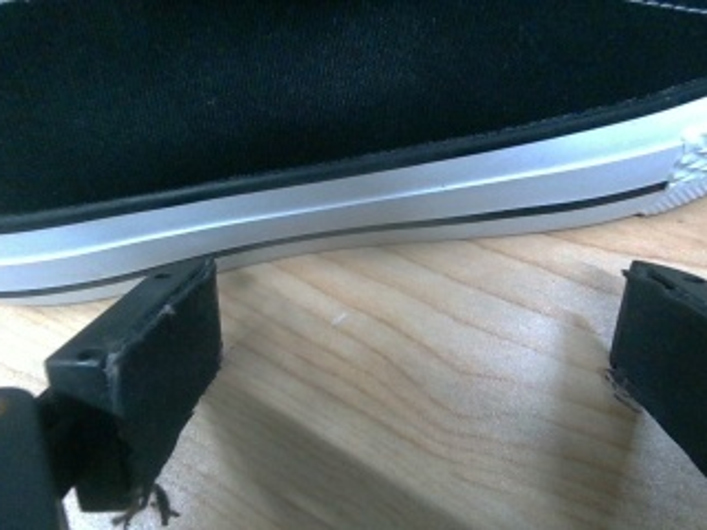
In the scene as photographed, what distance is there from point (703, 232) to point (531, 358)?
0.055 meters

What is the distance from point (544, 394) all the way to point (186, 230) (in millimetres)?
78

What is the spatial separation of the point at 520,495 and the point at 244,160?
7.9 centimetres

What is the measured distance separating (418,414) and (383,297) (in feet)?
0.086

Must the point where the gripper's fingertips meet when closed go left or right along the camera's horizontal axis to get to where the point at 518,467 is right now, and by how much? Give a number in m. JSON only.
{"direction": "right", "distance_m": 0.019}

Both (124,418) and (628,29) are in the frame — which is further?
(628,29)

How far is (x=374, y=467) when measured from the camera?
9.2cm

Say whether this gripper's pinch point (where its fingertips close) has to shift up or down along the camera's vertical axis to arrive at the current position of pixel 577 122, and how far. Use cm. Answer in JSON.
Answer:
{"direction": "up", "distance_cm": 3.2}

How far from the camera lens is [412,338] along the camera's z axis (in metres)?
0.103

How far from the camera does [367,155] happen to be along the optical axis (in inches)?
3.34

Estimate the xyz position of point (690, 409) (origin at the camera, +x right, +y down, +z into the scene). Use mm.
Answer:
(50, 21, 69)

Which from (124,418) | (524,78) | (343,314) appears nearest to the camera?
(124,418)

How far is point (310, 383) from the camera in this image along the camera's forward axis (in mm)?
100

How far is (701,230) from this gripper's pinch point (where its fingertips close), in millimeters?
73

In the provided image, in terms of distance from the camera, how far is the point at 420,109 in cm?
8.3

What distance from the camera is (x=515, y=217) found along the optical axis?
0.103m

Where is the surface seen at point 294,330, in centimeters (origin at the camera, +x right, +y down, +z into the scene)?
(-1.3, 1.4, 10.5)

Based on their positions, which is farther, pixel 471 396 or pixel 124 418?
pixel 471 396

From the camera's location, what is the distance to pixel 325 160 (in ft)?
0.277

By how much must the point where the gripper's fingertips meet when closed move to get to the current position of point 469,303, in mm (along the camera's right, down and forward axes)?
(13, 2, -6)

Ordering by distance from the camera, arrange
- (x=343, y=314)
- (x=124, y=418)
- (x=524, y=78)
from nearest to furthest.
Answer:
(x=124, y=418), (x=524, y=78), (x=343, y=314)

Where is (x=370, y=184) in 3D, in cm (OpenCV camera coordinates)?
(0.3, -1.5, 8.8)

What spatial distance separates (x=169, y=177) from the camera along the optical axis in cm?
8.3

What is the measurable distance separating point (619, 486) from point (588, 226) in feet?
0.188

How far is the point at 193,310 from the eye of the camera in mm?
78

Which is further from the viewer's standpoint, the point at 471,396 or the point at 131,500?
the point at 471,396
